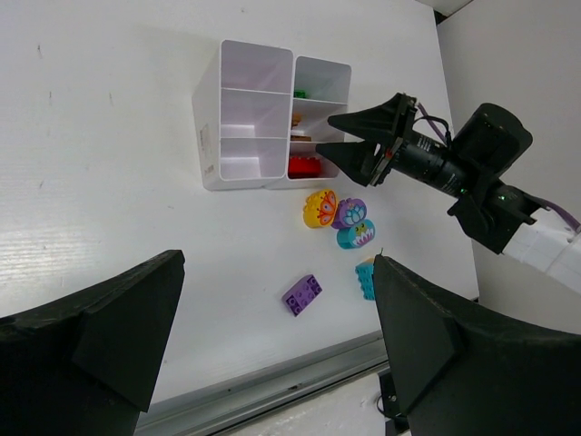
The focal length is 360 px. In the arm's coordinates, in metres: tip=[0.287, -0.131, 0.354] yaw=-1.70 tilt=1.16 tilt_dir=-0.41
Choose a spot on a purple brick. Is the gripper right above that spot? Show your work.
Purple brick: pixel (303, 292)
Spot straight below the gripper: (135, 280)
Gap right in the picture ≈ 0.235 m
Gap up in the picture ≈ -0.014 m
Picture right, in the arm's axes = (cos(yaw), sin(yaw)) = (cos(-1.70), sin(-1.70)) = (-0.129, -0.992)
Picture up, in the arm's axes = (-sin(yaw), cos(yaw)) = (0.992, -0.129)
Move = gap right * picture right + gap up * picture up = 0.235 * (-0.129, -0.992) + (-0.014) * (0.992, -0.129) = (-0.044, -0.231) m
Goal = tip + move = (0.287, -0.131) + (-0.044, -0.231) = (0.243, -0.362) m
Length of the move = sqrt((-0.044)^2 + (-0.231)^2) = 0.235 m
Lined up (within 0.02 m)? 0.235 >= 0.02, so no
